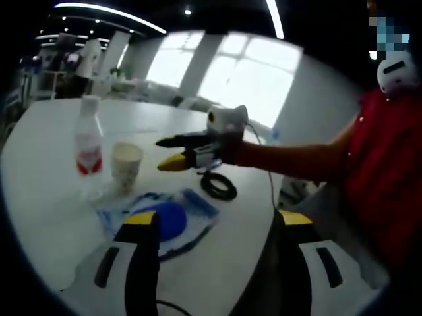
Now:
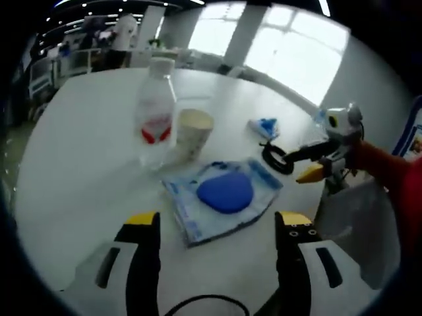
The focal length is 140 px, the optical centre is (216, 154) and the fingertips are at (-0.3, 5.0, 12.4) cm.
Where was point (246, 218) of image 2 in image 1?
[178, 245]
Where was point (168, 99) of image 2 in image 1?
[96, 133]
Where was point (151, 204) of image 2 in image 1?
[90, 232]
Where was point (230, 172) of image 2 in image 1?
[163, 202]
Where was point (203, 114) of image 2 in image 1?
[132, 147]
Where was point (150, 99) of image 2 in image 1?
[82, 133]
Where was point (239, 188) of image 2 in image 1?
[172, 217]
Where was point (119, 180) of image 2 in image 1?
[65, 207]
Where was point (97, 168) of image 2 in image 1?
[49, 194]
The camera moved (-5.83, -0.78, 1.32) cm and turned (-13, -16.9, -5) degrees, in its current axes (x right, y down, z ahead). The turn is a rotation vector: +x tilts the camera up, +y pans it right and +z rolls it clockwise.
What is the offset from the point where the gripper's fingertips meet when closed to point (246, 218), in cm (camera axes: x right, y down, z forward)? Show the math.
Same point in image 1: (178, 245)
Lens distortion: too large to triangulate
Depth ≈ 19.6 cm
Right of the camera ≈ 4.6 cm
Down from the camera ≈ 9.9 cm
Offset = (right, down, depth) - fingertips = (4.6, 9.9, 19.6) - (-0.3, 5.0, 12.4) = (4.9, 4.9, 7.2) cm
Is that point where the fingertips would close? no
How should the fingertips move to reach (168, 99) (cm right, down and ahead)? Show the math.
Same point in image 1: (96, 133)
Lens distortion: too large to triangulate
Depth ≈ 15.9 cm
Right of the camera ≈ -6.1 cm
Down from the camera ≈ -7.0 cm
Offset = (right, down, depth) - fingertips = (-6.1, -7.0, 15.9) - (-0.3, 5.0, 12.4) = (-5.8, -12.0, 3.5) cm
Is that point where the fingertips would close? no
